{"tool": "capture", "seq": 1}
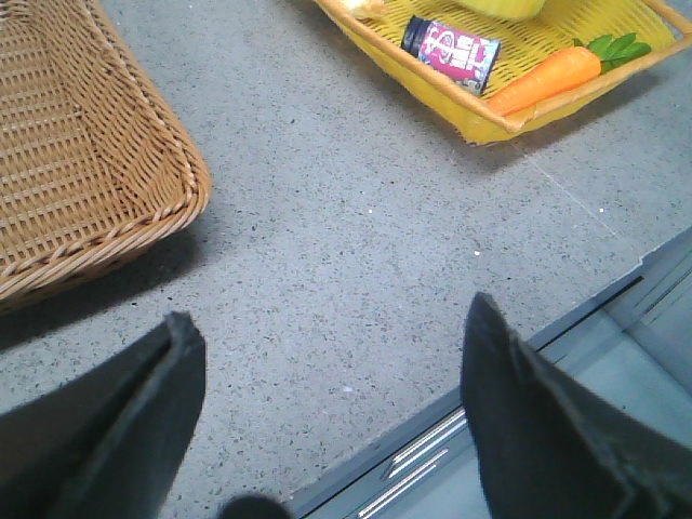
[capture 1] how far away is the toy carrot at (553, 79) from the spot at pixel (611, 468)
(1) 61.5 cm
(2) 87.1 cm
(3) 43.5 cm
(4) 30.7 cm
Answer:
3
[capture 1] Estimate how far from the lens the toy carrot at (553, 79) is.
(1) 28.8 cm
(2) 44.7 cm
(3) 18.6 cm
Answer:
2
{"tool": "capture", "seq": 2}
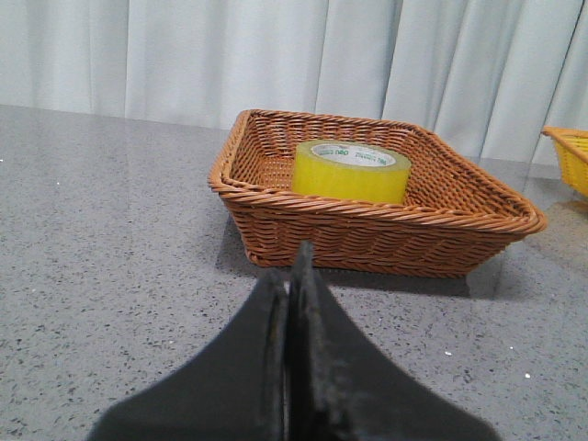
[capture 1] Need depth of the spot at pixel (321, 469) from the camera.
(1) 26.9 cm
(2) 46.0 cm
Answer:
1
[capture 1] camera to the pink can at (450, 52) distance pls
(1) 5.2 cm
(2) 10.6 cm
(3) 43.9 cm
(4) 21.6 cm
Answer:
3
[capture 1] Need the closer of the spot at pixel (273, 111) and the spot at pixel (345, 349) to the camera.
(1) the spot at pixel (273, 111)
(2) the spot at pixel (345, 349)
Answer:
2
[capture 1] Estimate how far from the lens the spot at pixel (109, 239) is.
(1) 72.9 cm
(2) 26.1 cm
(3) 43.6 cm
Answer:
2
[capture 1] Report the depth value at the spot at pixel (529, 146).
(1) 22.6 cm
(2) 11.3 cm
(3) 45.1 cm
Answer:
3
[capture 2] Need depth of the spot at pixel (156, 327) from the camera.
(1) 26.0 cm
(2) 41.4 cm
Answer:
1
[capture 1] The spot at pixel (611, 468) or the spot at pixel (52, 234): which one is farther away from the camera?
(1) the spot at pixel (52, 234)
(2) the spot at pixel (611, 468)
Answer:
1
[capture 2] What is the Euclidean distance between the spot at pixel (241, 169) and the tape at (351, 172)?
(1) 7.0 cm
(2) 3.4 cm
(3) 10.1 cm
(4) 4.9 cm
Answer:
3
